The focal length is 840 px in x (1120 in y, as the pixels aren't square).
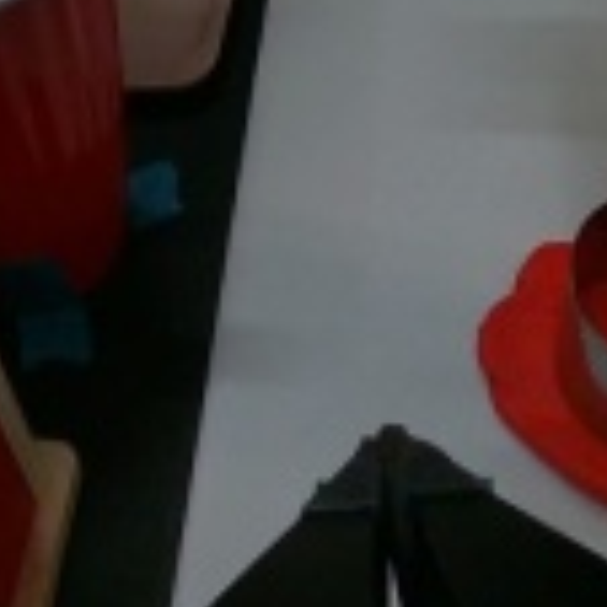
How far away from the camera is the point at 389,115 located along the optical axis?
0.35 metres

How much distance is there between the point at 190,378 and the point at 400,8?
17.1 centimetres

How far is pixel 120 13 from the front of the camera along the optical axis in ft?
1.30

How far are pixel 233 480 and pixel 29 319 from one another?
0.09 meters

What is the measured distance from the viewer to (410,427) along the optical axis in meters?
0.28

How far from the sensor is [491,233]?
0.32m

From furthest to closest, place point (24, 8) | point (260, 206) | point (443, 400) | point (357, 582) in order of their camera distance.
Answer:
point (260, 206)
point (443, 400)
point (24, 8)
point (357, 582)

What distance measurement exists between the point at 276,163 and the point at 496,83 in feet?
0.32

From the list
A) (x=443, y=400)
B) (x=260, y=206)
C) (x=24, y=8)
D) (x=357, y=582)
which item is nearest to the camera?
(x=357, y=582)

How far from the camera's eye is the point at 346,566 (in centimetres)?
9.7

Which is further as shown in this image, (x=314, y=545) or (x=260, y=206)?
(x=260, y=206)

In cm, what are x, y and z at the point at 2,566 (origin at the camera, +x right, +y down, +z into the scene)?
(-8.5, 5.6, 24.3)

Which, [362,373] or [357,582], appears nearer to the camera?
[357,582]

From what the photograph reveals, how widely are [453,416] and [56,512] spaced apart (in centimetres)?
12.9

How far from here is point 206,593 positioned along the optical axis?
253mm

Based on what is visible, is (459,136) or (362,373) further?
(459,136)

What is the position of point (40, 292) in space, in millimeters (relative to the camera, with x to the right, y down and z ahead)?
(-92, -3, 302)

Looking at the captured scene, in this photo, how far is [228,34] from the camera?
1.266 ft

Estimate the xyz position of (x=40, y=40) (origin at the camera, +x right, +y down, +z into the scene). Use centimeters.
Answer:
(-7.3, -5.5, 24.2)

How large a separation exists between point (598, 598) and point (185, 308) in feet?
0.79

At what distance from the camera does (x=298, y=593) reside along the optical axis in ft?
0.30

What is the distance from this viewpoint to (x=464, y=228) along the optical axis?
1.038 feet

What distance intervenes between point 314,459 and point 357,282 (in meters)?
0.06
